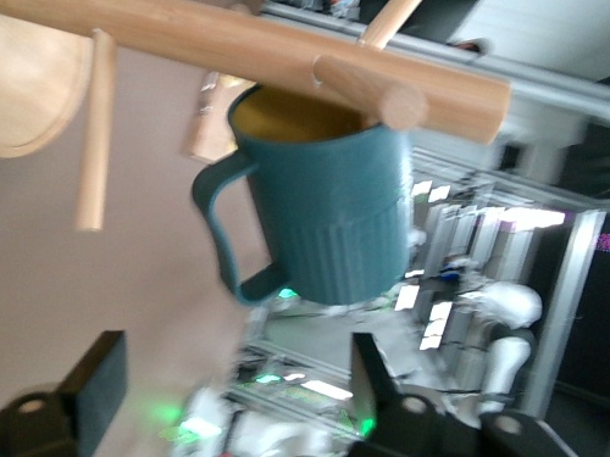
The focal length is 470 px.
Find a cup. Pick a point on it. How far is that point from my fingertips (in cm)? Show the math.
Where the fingertips would meet: pixel (240, 348), depth ~ 16.4 cm
Cup: pixel (330, 179), depth ~ 18.6 cm
Ahead = object depth - fingertip depth = 18.6 - 16.4 = 2.2 cm
Right of the fingertips ~ 3.4 cm
Down from the fingertips ~ -5.8 cm
Straight-line distance = sqrt(ahead**2 + right**2 + down**2) = sqrt(2.2**2 + 3.4**2 + (-5.8)**2) = 7.1 cm
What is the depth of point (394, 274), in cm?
22.3
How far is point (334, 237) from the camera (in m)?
0.20
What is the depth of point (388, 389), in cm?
11.9
